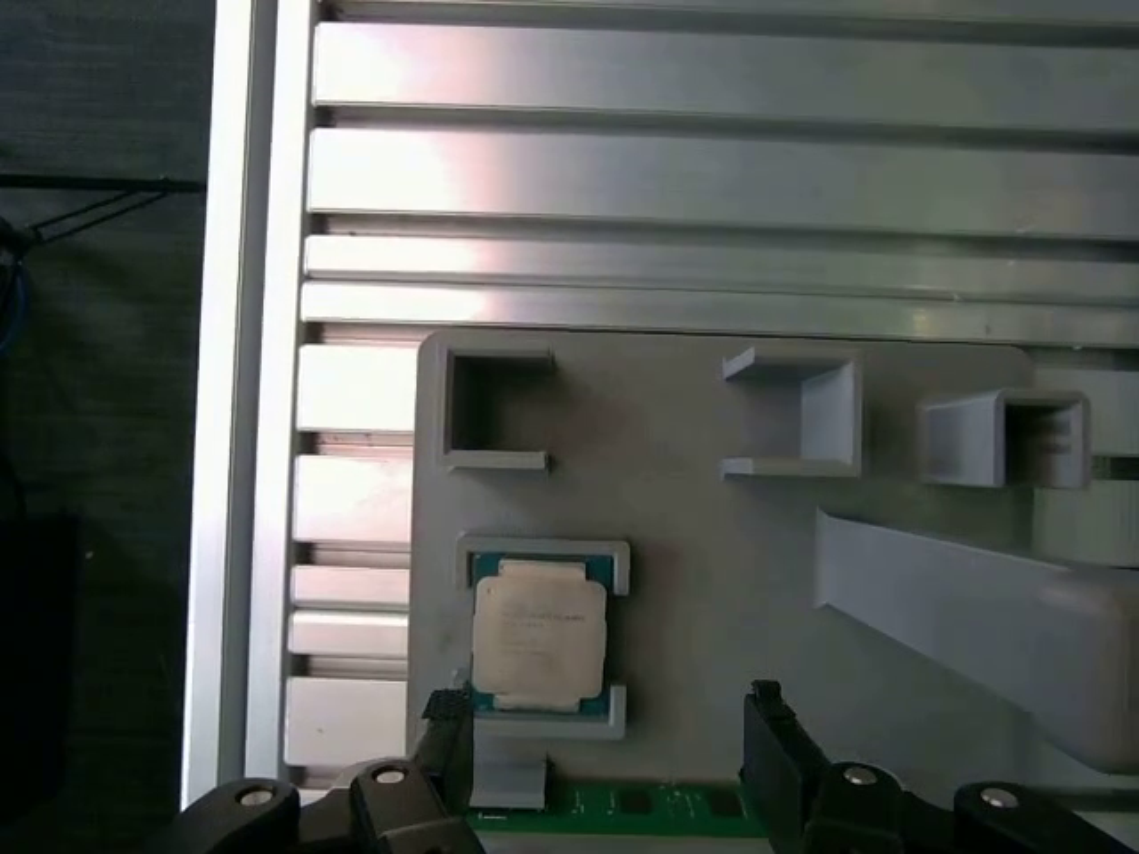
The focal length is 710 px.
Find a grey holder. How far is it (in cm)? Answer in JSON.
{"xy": [1018, 422], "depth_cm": 22.8}
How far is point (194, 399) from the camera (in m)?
1.12
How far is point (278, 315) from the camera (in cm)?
25.6
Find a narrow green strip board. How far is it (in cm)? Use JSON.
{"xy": [591, 808], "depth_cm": 22.8}
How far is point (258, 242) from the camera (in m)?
0.26
